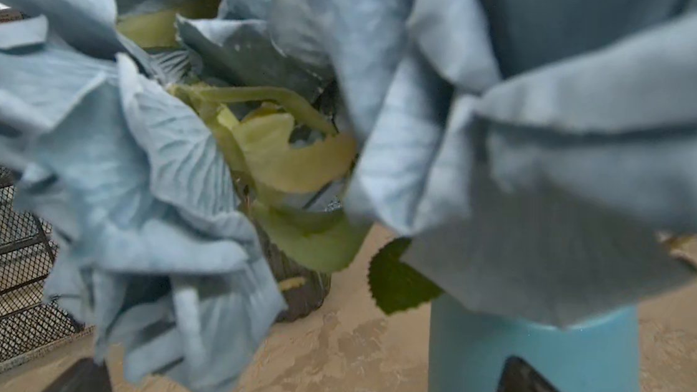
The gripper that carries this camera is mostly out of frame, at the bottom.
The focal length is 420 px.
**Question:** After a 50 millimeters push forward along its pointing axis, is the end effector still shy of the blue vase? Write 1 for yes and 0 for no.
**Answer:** 0

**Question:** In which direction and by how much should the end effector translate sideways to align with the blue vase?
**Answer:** right by 96 millimeters

